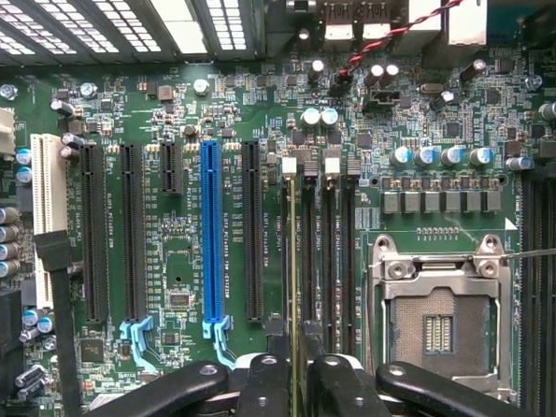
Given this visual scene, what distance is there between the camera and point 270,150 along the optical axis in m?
0.189

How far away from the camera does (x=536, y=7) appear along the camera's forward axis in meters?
0.178

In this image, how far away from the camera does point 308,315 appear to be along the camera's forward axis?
0.189 meters

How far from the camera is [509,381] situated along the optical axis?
191mm

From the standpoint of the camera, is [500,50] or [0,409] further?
[500,50]

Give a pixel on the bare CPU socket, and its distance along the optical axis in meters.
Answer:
(438, 307), 0.188 meters

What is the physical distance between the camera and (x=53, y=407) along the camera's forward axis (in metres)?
0.191

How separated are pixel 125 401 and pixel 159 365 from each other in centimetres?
12.0

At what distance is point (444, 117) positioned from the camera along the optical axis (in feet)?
0.624

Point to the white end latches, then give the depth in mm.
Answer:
(289, 162), 171 mm

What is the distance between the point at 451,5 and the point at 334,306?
140 millimetres

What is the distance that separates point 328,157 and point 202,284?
0.301 feet

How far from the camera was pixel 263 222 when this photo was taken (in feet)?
0.623

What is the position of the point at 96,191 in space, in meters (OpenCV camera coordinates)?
(-0.093, -0.009, 0.186)

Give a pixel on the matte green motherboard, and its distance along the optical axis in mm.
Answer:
(422, 107), 189 mm

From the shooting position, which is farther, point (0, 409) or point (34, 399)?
point (34, 399)

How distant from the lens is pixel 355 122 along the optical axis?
0.623 feet

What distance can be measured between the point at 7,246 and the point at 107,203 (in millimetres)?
55

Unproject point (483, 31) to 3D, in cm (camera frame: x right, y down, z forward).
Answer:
(9.0, -7.7, 16.2)

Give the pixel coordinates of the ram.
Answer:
(292, 266)
